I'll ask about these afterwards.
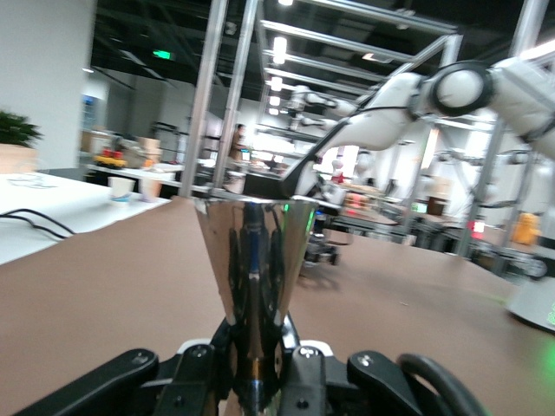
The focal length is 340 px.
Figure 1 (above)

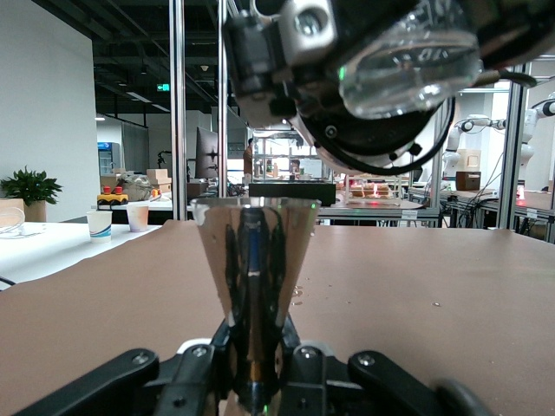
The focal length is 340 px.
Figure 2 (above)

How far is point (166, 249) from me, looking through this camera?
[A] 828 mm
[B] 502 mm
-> [A]
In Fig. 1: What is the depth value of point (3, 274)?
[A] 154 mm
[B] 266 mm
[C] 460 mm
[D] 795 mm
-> [C]
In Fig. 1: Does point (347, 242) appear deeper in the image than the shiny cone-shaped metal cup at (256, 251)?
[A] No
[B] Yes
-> [B]
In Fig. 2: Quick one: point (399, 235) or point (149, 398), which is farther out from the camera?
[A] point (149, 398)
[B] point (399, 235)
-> [B]
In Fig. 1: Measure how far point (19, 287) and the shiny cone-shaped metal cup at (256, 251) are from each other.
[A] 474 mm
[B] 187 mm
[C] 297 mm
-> [A]
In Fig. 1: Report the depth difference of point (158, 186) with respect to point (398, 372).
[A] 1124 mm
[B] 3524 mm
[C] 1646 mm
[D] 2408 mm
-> [A]
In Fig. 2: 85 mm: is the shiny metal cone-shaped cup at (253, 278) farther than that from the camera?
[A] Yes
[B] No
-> [A]
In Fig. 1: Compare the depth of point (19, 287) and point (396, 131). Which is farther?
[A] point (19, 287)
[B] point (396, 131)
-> [B]
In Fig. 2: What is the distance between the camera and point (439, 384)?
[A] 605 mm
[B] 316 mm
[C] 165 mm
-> [B]
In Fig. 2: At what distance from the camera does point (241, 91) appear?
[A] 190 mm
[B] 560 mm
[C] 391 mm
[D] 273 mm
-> [A]
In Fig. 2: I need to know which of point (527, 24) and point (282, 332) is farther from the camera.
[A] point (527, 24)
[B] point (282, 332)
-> [A]
